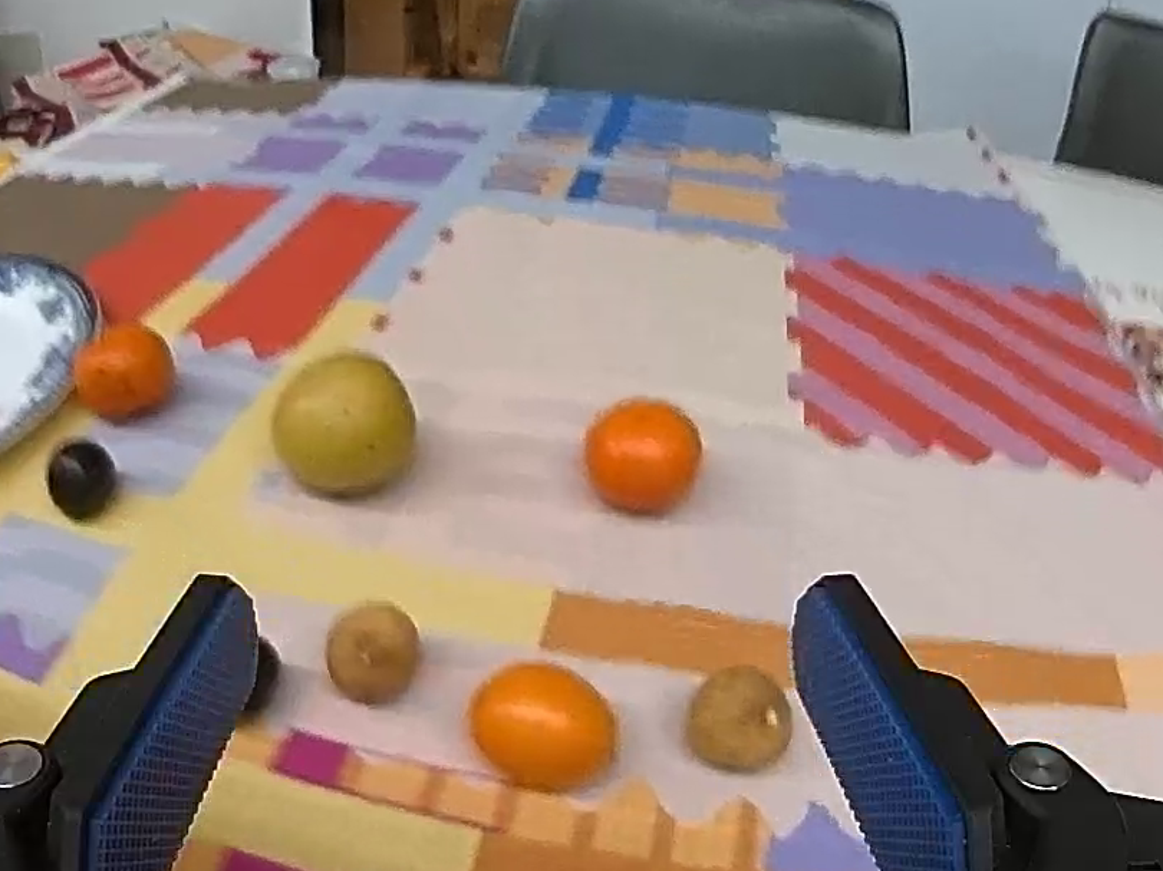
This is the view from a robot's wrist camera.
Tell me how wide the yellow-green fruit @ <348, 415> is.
~4.8 cm
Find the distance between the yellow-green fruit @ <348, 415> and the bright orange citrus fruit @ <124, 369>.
~10.4 cm
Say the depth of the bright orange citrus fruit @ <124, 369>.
~31.6 cm
